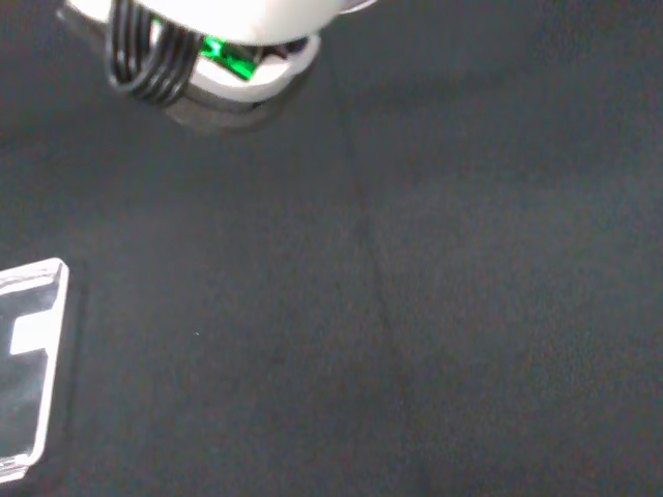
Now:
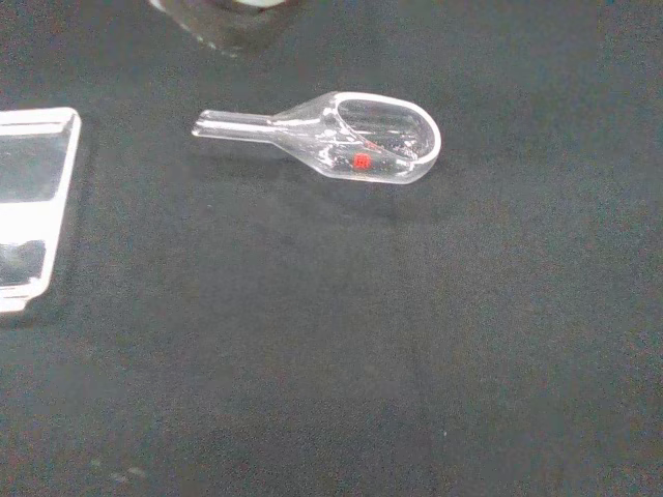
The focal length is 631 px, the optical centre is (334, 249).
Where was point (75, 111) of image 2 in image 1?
[61, 260]
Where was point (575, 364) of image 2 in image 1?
[604, 455]
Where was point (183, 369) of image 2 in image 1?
out of view
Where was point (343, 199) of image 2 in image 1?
[330, 303]
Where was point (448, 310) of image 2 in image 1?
[454, 411]
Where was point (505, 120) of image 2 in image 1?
[488, 186]
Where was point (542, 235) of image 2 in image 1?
[546, 308]
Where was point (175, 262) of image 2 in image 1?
[167, 403]
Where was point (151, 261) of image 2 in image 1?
[144, 405]
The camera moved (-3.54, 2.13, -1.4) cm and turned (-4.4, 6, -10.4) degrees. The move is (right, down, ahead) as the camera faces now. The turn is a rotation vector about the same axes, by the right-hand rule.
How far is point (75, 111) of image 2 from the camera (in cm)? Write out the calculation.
In image 1: (61, 260)
Lens distortion: small
Without the rotation = (61, 260) rotated by (4.4, -6, 10.4) degrees = (-15, 152)
Shift in x = -15 - 75 = -90 px
Pixels from centre = -15 - 334 = -349 px
Depth = (focal length * move right - pixels from centre * move ahead) / shift = (631 * (-3.54) - (-349) * (-1.4)) / (-90) = (-2233.74 - 488.6) / (-90) = -2722.34 / (-90) = 30.2 cm
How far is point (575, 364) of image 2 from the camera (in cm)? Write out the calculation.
In image 1: (604, 455)
Lens distortion: small
Without the rotation = (604, 455) rotated by (4.4, -6, 10.4) degrees = (490, 433)
Shift in x = 490 - 575 = -85 px
Pixels from centre = 490 - 334 = 156 px
Depth = (focal length * move right - pixels from centre * move ahead) / shift = (631 * (-3.54) - 156 * (-1.4)) / (-85) = (-2233.74 - (-218.4)) / (-85) = -2015.34 / (-85) = 23.7 cm
